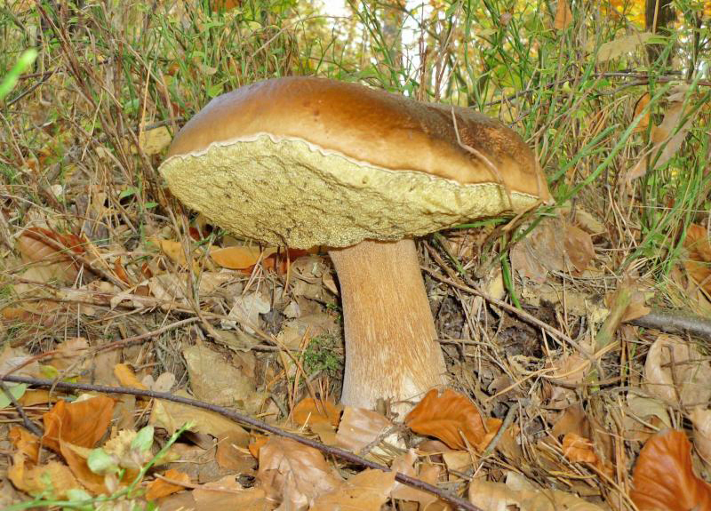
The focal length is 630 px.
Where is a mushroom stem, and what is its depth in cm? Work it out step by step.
Location: (386, 324)
Opposite edges: (375, 241), (398, 411)
Size in the image = √((398 − 375)² + (411 − 241)²) = 172 px
Actual size ≈ 11.9 cm
Depth = focal length × actual size / size in the image = 630 × 11.9 / 172 = 43.6 cm
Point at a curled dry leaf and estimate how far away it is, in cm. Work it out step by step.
Location: (448, 419)
Opposite edges: (412, 409), (485, 431)
Size in the image = √((485 − 412)² + (431 − 409)²) = 76 px
Actual size ≈ 5.0 cm
Depth = focal length × actual size / size in the image = 630 × 5.0 / 76 = 41.4 cm
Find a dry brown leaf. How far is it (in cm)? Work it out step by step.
Location: (191, 415)
Opposite edges: (151, 411), (243, 429)
Size in the image = √((243 − 151)² + (429 − 411)²) = 94 px
Actual size ≈ 6.1 cm
Depth = focal length × actual size / size in the image = 630 × 6.1 / 94 = 40.9 cm
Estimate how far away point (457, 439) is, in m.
0.40
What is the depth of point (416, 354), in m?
0.43
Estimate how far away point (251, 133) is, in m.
0.30
